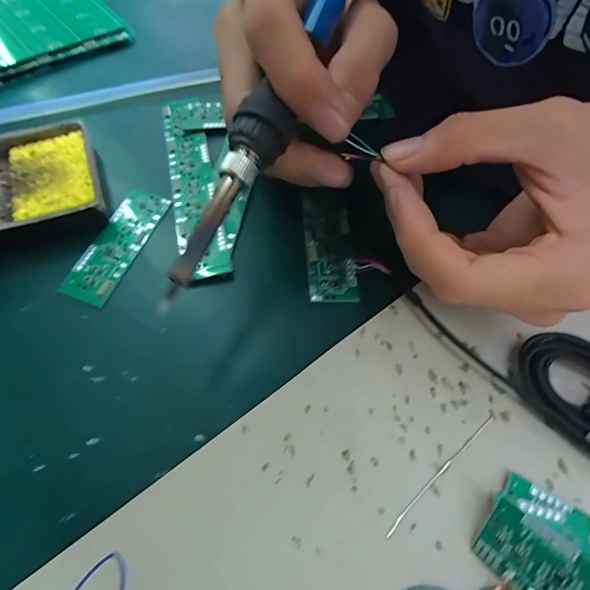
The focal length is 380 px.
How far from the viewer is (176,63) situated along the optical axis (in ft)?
2.092

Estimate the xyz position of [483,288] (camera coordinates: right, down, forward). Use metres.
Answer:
(0.066, -0.002, 0.130)

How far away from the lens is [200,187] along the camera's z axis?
0.219 m

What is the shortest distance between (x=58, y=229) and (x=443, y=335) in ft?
0.659

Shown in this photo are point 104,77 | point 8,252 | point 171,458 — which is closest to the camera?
point 171,458

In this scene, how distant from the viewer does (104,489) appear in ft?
0.479

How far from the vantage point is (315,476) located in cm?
15.2

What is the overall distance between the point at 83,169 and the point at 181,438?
0.503ft

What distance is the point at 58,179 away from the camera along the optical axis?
202 millimetres

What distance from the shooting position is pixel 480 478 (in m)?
0.155

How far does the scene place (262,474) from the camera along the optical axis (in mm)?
152

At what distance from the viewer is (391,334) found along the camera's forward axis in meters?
0.183

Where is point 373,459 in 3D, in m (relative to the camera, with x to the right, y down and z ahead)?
(0.033, 0.068, 0.157)

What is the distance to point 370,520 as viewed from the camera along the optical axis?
146 millimetres

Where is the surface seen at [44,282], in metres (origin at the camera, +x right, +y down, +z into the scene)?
(-0.125, -0.006, 0.188)

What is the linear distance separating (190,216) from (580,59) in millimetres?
244

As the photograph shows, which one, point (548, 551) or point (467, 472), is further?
point (467, 472)

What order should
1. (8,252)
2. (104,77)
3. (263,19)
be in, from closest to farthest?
(263,19) → (8,252) → (104,77)

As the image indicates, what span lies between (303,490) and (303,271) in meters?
0.103

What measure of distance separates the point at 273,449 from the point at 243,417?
1.8 centimetres

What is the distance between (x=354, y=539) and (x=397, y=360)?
7.6cm

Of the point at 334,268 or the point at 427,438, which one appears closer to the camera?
the point at 427,438

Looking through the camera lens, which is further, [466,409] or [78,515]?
[466,409]
